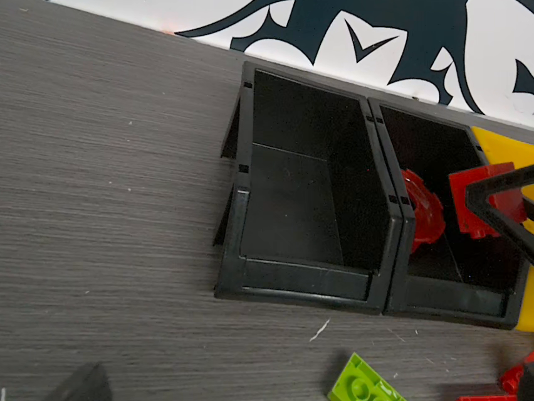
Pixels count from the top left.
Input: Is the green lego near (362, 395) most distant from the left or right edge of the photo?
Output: left
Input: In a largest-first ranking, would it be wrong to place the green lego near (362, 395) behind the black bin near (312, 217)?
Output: no
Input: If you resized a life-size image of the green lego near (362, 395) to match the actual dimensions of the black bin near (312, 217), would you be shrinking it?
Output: no
